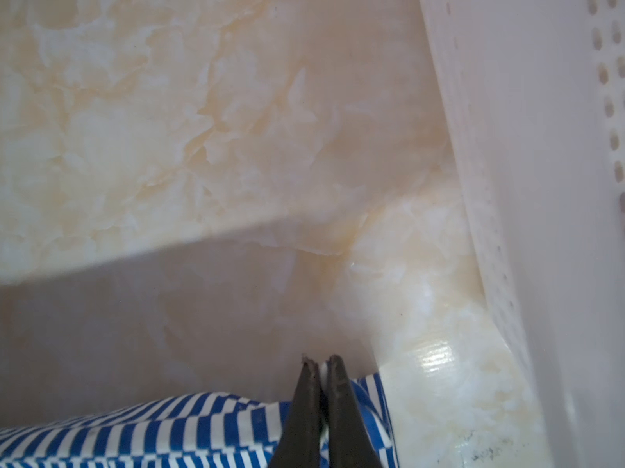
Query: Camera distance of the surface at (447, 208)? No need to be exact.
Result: Maybe 6 inches.
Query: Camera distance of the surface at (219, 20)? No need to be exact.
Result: Maybe 5 inches.
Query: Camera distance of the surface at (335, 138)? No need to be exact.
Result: Maybe 6 inches.
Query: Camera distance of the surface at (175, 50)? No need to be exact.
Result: Maybe 6 inches.
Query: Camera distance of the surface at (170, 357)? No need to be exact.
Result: Maybe 7 inches.
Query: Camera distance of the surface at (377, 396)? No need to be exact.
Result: Maybe 6 inches.
